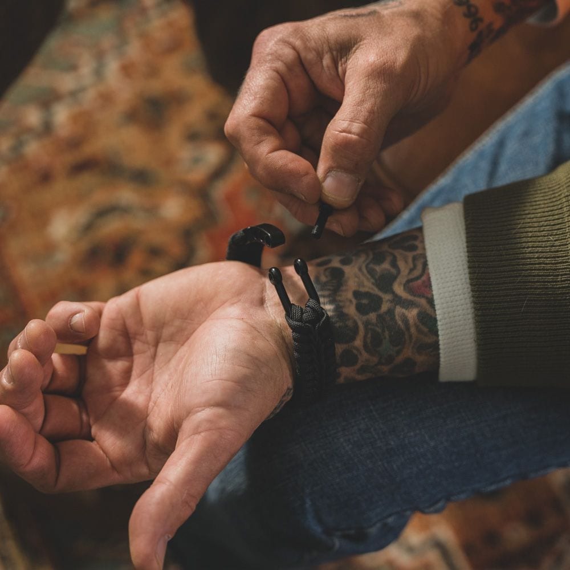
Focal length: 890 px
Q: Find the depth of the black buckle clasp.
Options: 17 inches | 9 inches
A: 17 inches
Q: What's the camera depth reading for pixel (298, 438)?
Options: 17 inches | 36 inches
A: 17 inches
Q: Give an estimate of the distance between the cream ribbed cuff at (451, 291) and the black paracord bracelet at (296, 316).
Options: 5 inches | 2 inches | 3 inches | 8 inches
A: 3 inches
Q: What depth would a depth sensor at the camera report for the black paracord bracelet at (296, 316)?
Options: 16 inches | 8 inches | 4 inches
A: 16 inches
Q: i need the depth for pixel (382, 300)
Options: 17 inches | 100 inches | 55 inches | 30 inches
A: 17 inches
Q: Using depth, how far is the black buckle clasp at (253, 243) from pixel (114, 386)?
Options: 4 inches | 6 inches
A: 4 inches
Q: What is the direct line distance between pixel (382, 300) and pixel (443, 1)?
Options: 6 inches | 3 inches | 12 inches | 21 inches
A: 6 inches
